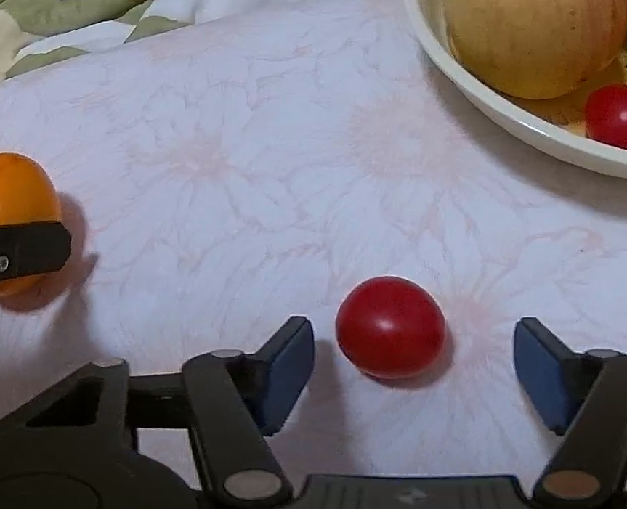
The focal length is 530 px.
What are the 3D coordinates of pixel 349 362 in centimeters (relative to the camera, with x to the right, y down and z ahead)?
(1.1, 3.5, 17.2)

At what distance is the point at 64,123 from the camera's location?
0.822 feet

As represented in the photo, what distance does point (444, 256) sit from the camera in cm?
18.3

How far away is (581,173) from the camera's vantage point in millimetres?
188

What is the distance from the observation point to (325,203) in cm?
20.2

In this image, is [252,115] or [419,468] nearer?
[419,468]

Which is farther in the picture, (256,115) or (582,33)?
(256,115)

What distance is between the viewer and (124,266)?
205mm

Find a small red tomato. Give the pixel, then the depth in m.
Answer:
(391, 328), 0.150 m

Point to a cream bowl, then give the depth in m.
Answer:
(547,130), 0.160 m

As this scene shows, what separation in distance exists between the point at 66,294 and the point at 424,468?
0.149 m

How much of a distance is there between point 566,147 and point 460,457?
10.4cm

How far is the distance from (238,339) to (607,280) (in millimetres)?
128

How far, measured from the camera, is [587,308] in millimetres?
164

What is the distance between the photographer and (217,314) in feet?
0.618

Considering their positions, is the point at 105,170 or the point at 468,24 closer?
the point at 468,24

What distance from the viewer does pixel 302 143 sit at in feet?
0.712

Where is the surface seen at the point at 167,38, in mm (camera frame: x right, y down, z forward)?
(-82, -113, 268)
